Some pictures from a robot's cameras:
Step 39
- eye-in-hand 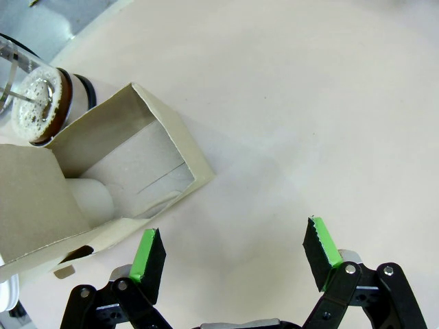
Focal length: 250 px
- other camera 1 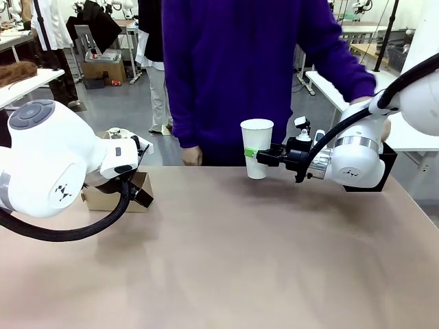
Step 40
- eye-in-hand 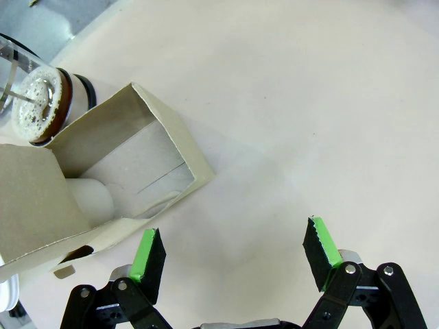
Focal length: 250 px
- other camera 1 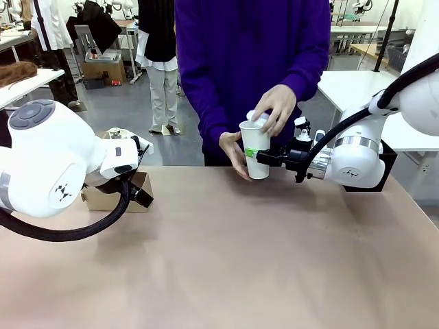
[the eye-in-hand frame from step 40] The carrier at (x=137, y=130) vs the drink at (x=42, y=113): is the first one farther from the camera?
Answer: yes
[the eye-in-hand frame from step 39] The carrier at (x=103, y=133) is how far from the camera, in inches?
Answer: Estimated at 8.3 inches.
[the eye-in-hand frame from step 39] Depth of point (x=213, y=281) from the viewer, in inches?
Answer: The camera is 9.1 inches from point (x=213, y=281).
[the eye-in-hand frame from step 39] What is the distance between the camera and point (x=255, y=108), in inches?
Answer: Around 9.3 inches.
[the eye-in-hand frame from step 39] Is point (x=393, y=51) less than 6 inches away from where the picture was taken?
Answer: no
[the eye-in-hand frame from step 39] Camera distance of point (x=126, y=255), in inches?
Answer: Approximately 9.7 inches.
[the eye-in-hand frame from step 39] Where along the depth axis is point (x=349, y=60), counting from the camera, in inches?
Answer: Roughly 8.9 inches.
